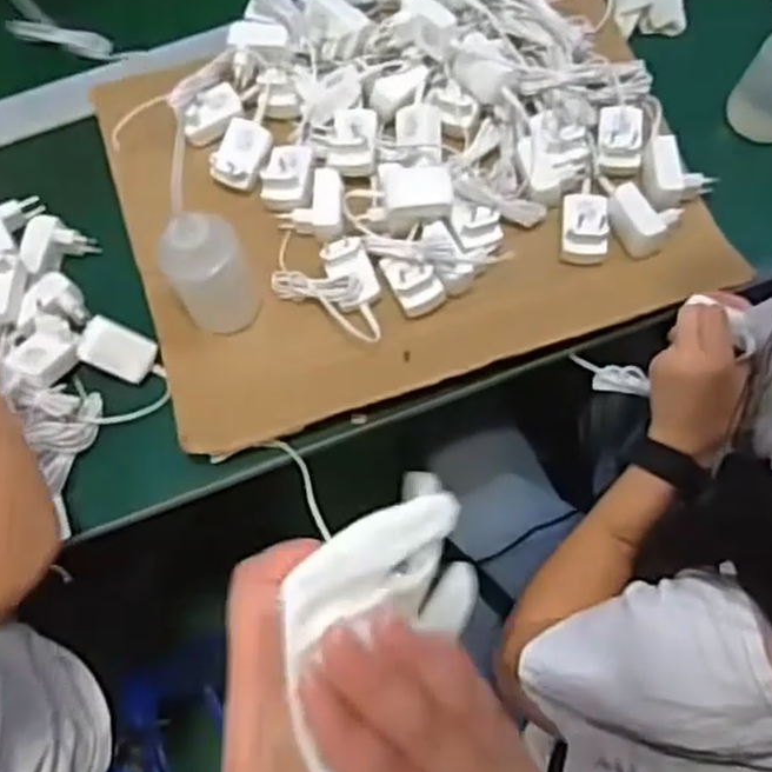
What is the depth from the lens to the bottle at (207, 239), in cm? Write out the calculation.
Opposite edges: (174, 140), (256, 316)
Real span parallel to the image plane ≈ 15.1 cm
Apparent span = √((256 - 174)² + (316 - 140)²) = 194 px
Focal length ≈ 890 px
Depth = focal length × real span / apparent span = 890 × 15.1 / 194 = 69.3 cm
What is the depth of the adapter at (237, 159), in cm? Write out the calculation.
Opposite edges: (256, 121), (224, 186)
Real span parallel to the image plane ≈ 6.7 cm
Apparent span = √((256 - 224)² + (186 - 121)²) = 72 px
Depth = focal length × real span / apparent span = 890 × 6.7 / 72 = 82.8 cm
